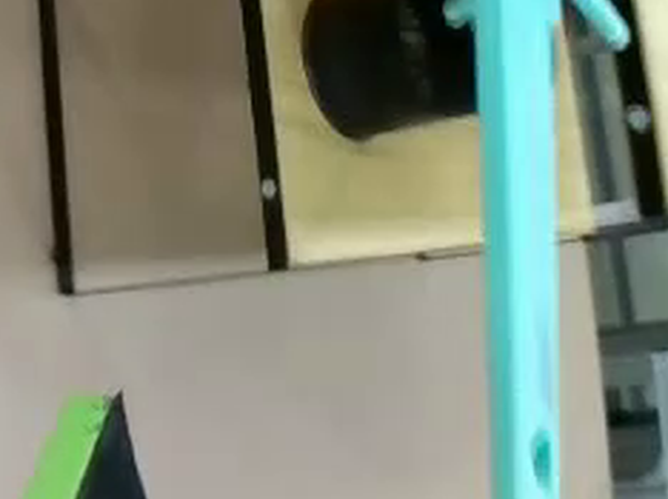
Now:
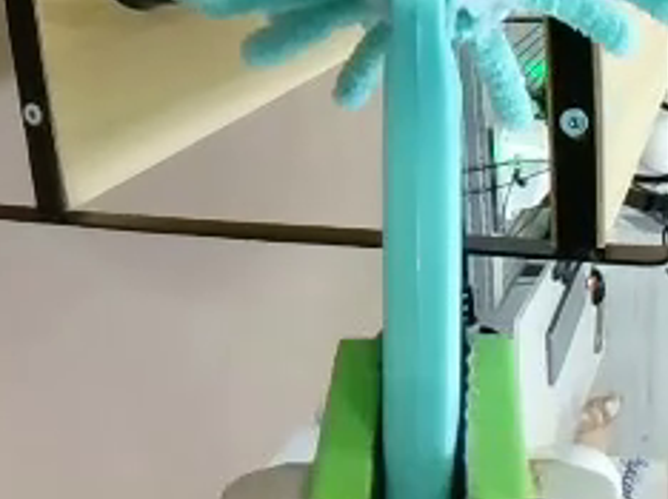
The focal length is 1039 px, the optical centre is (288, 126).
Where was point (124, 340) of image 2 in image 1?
out of view
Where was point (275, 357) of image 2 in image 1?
out of view
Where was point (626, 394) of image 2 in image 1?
out of view
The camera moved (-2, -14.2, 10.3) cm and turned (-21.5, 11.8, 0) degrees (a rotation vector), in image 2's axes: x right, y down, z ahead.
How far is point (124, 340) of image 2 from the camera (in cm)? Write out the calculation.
Same point in image 1: out of view, so can't triangulate
Depth ≈ 65.8 cm
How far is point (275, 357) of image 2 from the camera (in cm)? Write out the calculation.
Same point in image 1: out of view, so can't triangulate
Depth ≈ 85.5 cm
